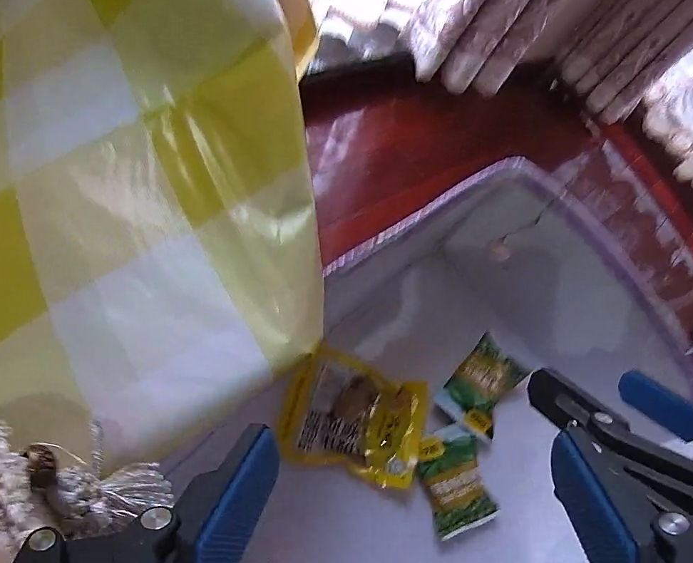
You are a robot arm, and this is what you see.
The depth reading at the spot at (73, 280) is 12.2 centimeters.
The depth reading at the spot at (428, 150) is 99.8 centimeters.
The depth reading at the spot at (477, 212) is 28.3 centimeters.
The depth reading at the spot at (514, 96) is 121.3 centimeters.
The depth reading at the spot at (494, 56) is 92.5 centimeters.
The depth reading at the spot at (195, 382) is 12.3 centimeters.
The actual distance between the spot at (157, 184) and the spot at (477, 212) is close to 21.0 centimeters.
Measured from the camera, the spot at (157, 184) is 13.8 centimeters away.
